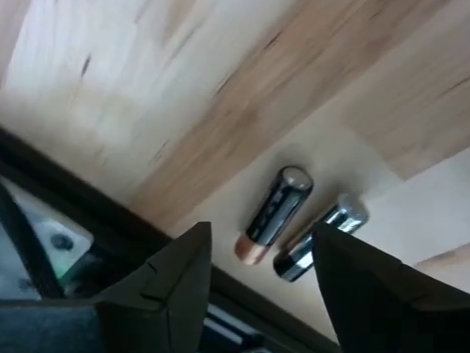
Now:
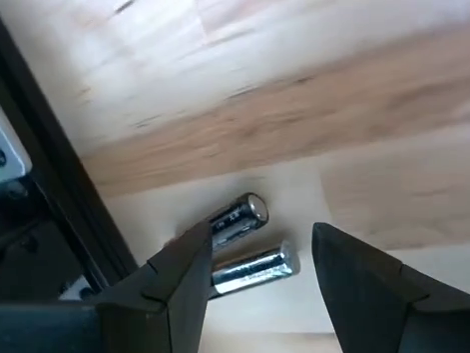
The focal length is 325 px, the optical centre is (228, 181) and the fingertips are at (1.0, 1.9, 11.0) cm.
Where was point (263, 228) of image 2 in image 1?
[313, 193]
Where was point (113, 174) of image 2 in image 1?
[162, 207]
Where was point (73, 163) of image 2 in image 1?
[124, 215]
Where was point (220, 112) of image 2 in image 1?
[216, 111]
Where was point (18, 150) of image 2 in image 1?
[76, 229]
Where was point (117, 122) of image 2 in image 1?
[138, 163]
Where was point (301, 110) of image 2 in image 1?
[288, 68]
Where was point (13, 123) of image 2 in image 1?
[60, 209]
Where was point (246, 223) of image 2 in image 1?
[293, 199]
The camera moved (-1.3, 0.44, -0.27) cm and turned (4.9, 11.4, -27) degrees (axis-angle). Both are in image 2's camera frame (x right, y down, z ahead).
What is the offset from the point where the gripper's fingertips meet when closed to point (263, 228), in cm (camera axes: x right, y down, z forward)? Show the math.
In image 1: (313, 193)
Lens distortion: small
Without the rotation = (313, 193) rotated by (-4.9, -11.4, 27) degrees = (229, 241)
Parallax in x = 229 - 263 = -34 px
Pixels from centre = 229 - 228 = 1 px
Depth = (focal length * move right - pixels from centre * move ahead) / parallax = (325 * (-1.3) - 1 * (-0.27)) / (-34) = (-422.5 - (-0.27)) / (-34) = -422.23 / (-34) = 12.4 cm
Right of the camera = (x - centre x) * depth / focal length = (263 - 228) * 12.4 / 325 = 1.3 cm
Down from the camera = (y - centre y) * depth / focal length = (228 - 181) * 12.4 / 325 = 1.8 cm
From the fingertips = (right, down, depth) - fingertips = (1.3, 1.8, 12.4) - (1.0, 1.9, 11.0) = (0.3, -0.1, 1.4) cm
Would closing now pinch that exact spot? maybe
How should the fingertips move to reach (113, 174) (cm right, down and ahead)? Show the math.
In image 1: (162, 207)
Lens distortion: small
Without the rotation = (162, 207) rotated by (-4.9, -11.4, 27) degrees = (81, 186)
Parallax in x = 81 - 113 = -32 px
Pixels from centre = 81 - 228 = -147 px
Depth = (focal length * move right - pixels from centre * move ahead) / parallax = (325 * (-1.3) - (-147) * (-0.27)) / (-32) = (-422.5 - 39.69) / (-32) = -462.19 / (-32) = 14.4 cm
Right of the camera = (x - centre x) * depth / focal length = (113 - 228) * 14.4 / 325 = -5.1 cm
Down from the camera = (y - centre y) * depth / focal length = (174 - 181) * 14.4 / 325 = -0.3 cm
From the fingertips = (right, down, depth) - fingertips = (-5.1, -0.3, 14.4) - (1.0, 1.9, 11.0) = (-6.1, -2.2, 3.4) cm
Would closing now pinch that exact spot? no
